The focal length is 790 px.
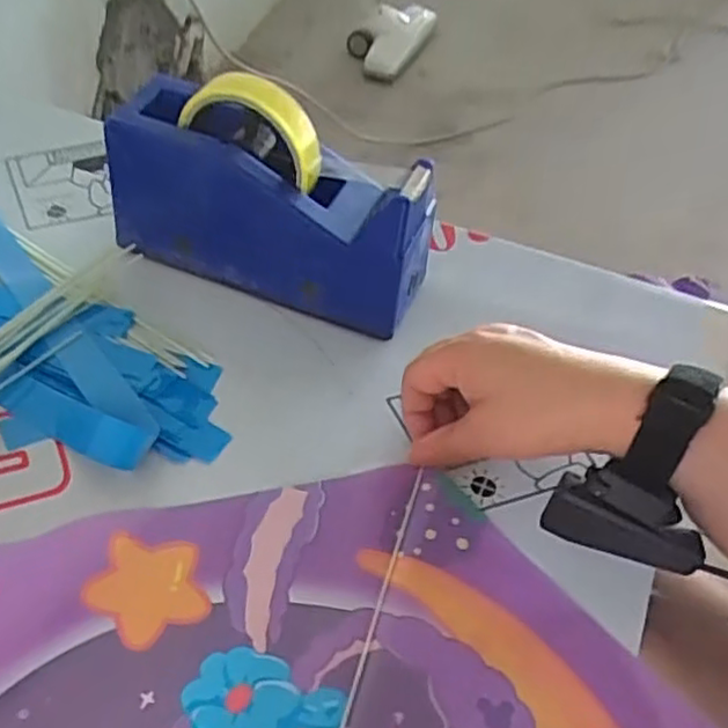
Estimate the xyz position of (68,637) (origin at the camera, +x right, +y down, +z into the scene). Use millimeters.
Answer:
(-144, 133, 360)

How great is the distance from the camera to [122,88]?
1150 mm

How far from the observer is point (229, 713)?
348mm

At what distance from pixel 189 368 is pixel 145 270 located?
8.8 centimetres

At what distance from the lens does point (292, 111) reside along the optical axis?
45.5 cm

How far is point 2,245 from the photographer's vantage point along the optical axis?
529 millimetres

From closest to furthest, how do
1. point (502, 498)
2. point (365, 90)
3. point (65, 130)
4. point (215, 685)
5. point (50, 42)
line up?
point (215, 685) → point (502, 498) → point (65, 130) → point (50, 42) → point (365, 90)

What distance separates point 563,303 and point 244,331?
0.214m

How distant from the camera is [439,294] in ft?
1.801

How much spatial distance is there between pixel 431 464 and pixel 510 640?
0.104 metres

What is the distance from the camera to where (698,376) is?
38.8cm

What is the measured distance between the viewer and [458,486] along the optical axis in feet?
1.463

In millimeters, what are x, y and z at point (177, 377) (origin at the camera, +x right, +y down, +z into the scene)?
(-113, 8, 468)

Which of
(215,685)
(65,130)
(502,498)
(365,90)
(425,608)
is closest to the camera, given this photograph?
(215,685)

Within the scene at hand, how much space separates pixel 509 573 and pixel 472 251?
0.243 meters

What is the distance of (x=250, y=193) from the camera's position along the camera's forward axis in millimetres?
467

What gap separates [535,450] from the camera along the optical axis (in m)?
0.400

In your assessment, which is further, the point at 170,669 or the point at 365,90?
the point at 365,90

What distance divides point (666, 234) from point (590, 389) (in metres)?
1.056

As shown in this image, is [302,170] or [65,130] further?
[65,130]

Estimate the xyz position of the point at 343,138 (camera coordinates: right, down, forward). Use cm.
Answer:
(-3.9, -37.1, 136.6)

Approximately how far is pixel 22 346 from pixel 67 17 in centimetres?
69.5

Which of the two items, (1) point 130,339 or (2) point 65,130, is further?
(2) point 65,130
